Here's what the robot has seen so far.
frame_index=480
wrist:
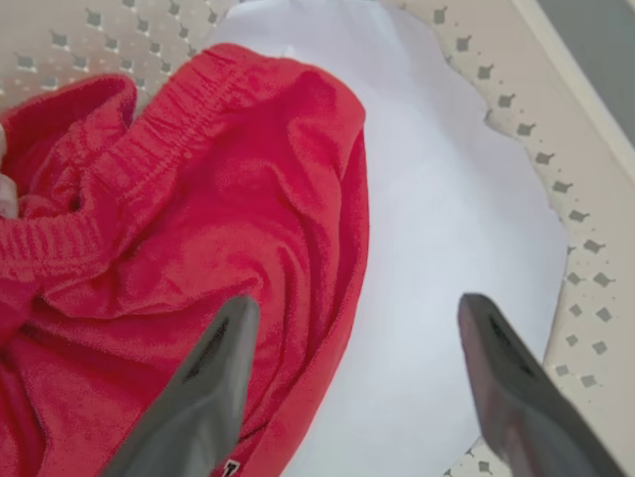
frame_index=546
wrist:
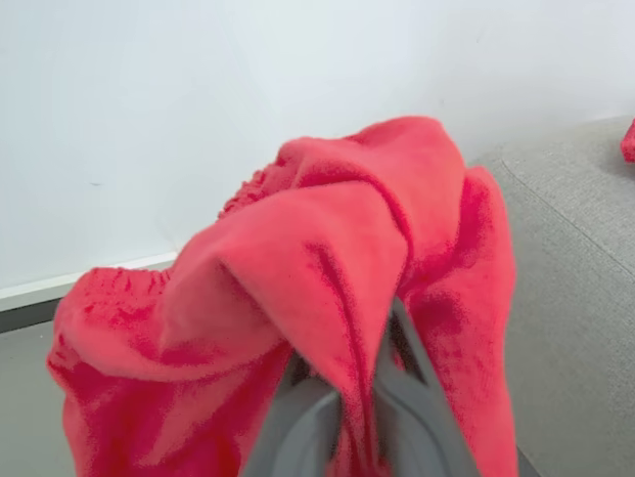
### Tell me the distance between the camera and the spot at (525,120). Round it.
approximately 0.87 meters

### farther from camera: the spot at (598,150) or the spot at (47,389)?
the spot at (47,389)

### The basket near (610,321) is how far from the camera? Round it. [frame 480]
approximately 0.17 meters

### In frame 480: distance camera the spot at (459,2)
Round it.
approximately 0.17 meters

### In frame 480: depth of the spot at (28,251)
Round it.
approximately 0.16 meters

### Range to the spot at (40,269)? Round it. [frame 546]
approximately 0.63 meters

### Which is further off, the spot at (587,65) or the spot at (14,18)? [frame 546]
the spot at (587,65)

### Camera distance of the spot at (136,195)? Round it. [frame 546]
approximately 0.63 meters

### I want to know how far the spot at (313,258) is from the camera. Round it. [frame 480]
approximately 0.18 meters

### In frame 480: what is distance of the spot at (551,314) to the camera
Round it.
approximately 0.20 meters

